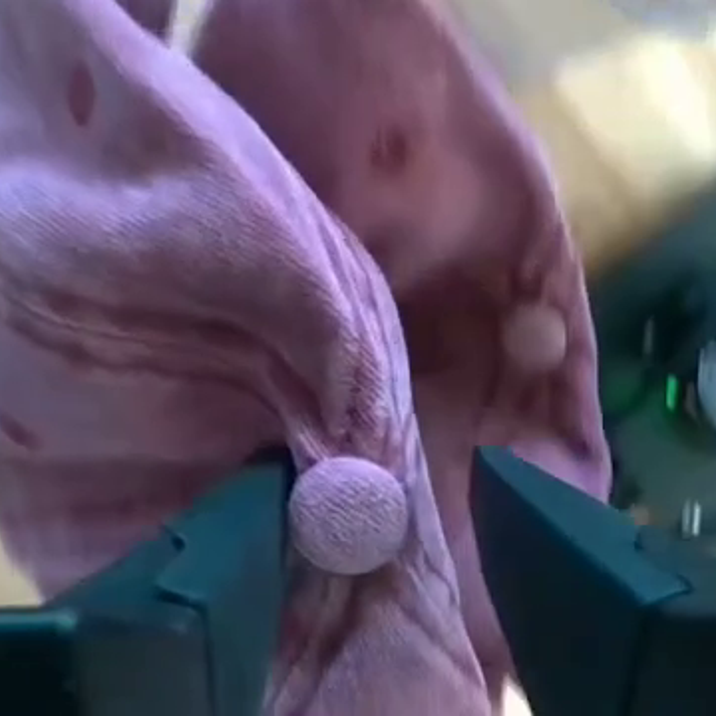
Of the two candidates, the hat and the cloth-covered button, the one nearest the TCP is the cloth-covered button.
